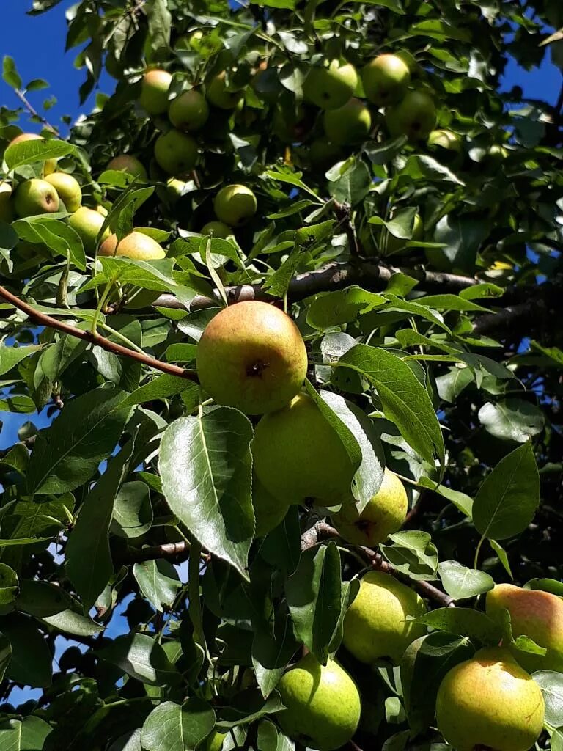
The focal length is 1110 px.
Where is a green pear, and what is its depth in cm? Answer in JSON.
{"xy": [252, 357], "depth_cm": 58.9}
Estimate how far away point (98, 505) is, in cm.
60.3
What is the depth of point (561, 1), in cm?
137.6
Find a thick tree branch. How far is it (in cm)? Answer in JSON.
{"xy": [330, 282], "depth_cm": 102.8}
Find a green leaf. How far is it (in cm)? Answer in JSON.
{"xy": [96, 532], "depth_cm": 60.7}
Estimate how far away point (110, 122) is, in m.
1.439
